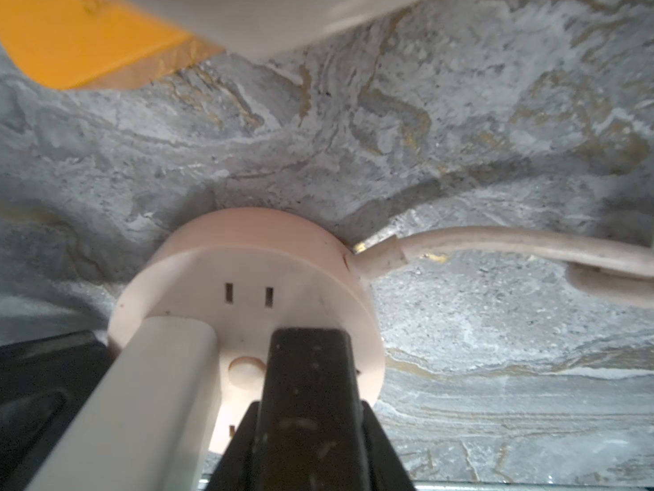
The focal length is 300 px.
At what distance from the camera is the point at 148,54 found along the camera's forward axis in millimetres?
64

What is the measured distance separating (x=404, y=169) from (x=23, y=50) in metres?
0.10

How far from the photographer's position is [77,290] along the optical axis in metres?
0.12

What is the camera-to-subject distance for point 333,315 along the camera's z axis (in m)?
0.10

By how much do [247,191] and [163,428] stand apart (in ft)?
0.24

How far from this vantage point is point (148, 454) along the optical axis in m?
0.07

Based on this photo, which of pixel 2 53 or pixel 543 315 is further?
pixel 543 315

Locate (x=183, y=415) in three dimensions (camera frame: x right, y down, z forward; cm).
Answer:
(-3.9, 4.3, 7.9)

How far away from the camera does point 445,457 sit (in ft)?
0.59

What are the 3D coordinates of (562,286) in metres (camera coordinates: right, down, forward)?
(0.100, 0.016, 0.132)

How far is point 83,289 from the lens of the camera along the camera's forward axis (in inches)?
4.88

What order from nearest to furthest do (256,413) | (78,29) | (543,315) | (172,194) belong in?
(78,29) → (256,413) → (172,194) → (543,315)

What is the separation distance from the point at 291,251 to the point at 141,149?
6.3 centimetres

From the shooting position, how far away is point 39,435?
7.8 centimetres

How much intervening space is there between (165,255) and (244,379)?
0.05 metres

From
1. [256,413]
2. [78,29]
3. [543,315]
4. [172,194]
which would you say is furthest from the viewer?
[543,315]

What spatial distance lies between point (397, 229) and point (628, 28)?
0.09 metres

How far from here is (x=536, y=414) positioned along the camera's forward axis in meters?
0.17

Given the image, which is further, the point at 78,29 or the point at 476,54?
the point at 476,54

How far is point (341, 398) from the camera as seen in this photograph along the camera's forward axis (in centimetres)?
7.9

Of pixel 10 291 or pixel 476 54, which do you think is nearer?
pixel 476 54

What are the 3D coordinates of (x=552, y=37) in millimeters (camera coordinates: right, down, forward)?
(68, -59, 94)

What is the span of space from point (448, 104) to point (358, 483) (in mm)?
103
